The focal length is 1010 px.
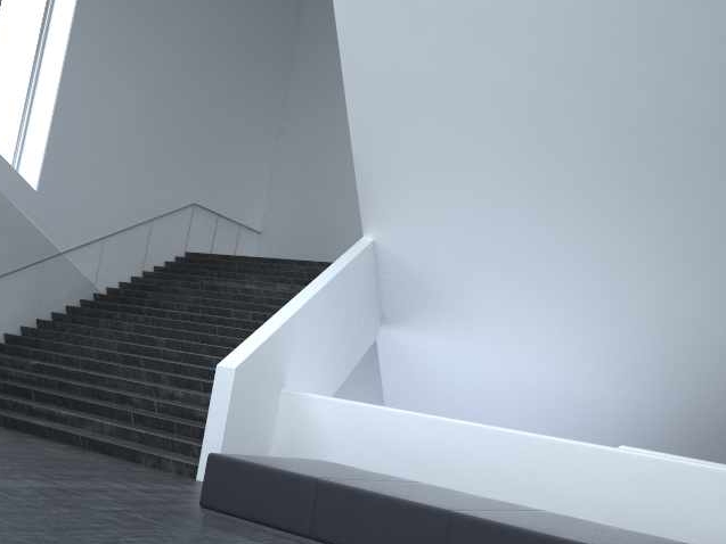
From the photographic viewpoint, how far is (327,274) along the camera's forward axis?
14718 mm

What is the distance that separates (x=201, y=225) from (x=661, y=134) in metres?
13.6

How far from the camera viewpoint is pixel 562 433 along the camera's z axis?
1677cm

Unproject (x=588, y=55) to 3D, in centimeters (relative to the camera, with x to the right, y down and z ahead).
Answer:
(251, -241, 1118)

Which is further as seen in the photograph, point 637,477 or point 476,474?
point 476,474

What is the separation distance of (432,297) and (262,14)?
426 inches

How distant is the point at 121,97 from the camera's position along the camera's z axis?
19.6 m

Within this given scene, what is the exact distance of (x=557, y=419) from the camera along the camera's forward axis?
16.6m

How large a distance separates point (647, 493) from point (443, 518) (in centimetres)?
380

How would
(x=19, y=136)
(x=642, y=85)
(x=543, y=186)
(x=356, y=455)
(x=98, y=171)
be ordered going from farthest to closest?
(x=98, y=171) > (x=19, y=136) > (x=543, y=186) > (x=356, y=455) > (x=642, y=85)

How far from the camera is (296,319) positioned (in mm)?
13122

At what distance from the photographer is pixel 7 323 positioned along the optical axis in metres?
17.3

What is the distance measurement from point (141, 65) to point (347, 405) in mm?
10632

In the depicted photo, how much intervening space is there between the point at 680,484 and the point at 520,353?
6.43 meters

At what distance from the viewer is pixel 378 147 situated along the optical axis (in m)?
15.0

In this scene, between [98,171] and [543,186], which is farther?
[98,171]

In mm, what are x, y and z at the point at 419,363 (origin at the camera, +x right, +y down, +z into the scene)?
(1042, 1677, 18567)

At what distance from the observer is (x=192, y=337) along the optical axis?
1614cm

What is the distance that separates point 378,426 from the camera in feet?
39.0

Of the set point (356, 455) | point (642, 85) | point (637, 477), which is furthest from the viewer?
point (356, 455)

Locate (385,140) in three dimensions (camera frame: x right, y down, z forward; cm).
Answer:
(33, -193, 1479)

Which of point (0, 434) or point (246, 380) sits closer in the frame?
point (246, 380)

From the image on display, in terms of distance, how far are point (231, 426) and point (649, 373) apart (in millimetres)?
6201
